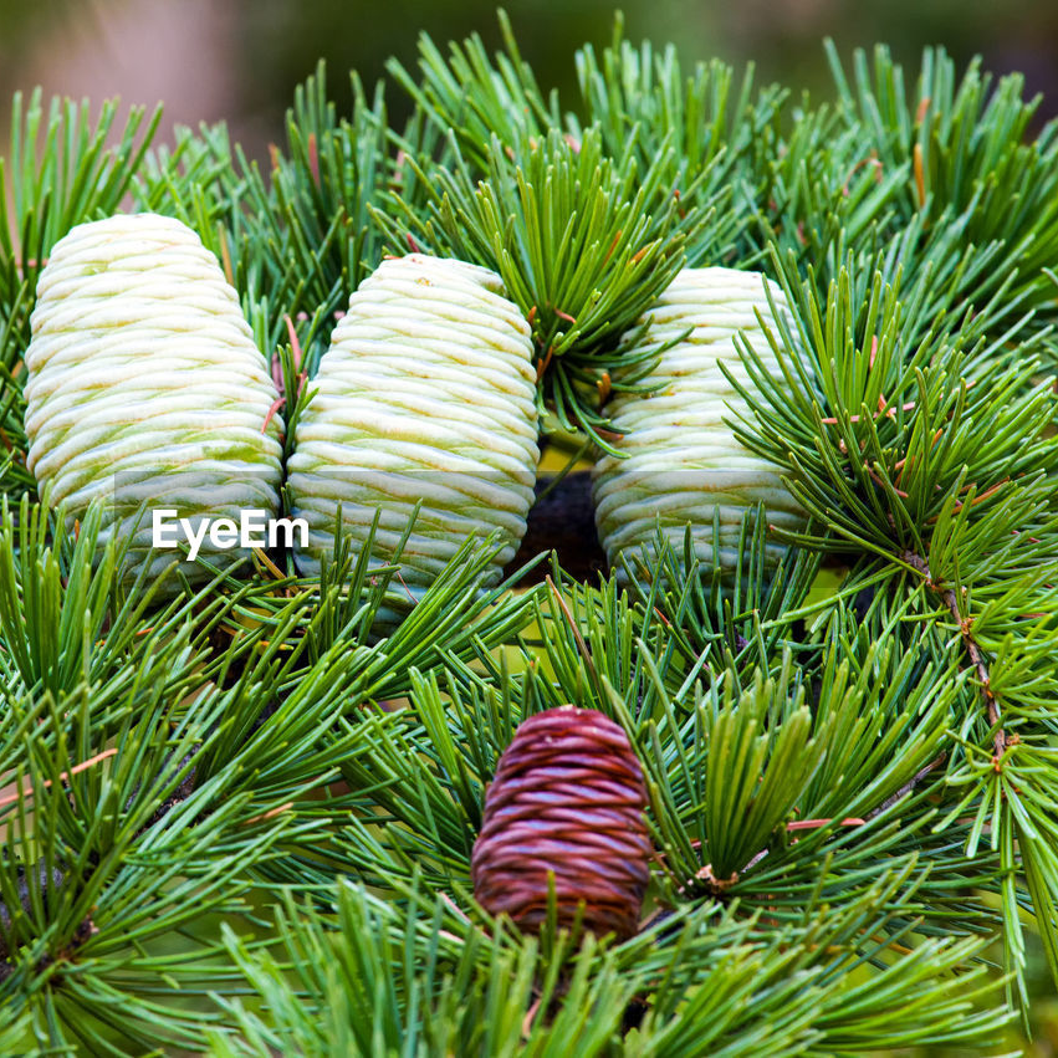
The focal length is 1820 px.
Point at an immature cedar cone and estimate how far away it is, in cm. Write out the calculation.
Position in the image: (420, 425)
Opposite edges: (386, 625), (453, 260)
Size in pixels = √((453 − 386)² + (625 − 260)²) = 371 px
Physical size ≈ 8.5 cm
Distance from the camera = focal length × physical size ÷ size in pixels = 1820 × 8.5 ÷ 371 = 41.7 cm
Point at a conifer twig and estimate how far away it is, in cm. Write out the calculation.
Position in the image: (967, 644)
Opposite edges: (911, 551), (1005, 755)
Size in pixels = √((1005 − 911)² + (755 − 551)²) = 225 px
Physical size ≈ 4.9 cm
Distance from the camera = focal length × physical size ÷ size in pixels = 1820 × 4.9 ÷ 225 = 39.6 cm
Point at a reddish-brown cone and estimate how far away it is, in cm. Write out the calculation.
Position in the image: (565, 824)
Opposite edges: (562, 920), (570, 705)
Size in pixels = √((570 − 562)² + (920 − 705)²) = 215 px
Physical size ≈ 4.0 cm
Distance from the camera = focal length × physical size ÷ size in pixels = 1820 × 4.0 ÷ 215 = 33.9 cm
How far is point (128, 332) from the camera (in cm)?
41.8
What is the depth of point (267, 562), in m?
0.404
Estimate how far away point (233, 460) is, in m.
0.406
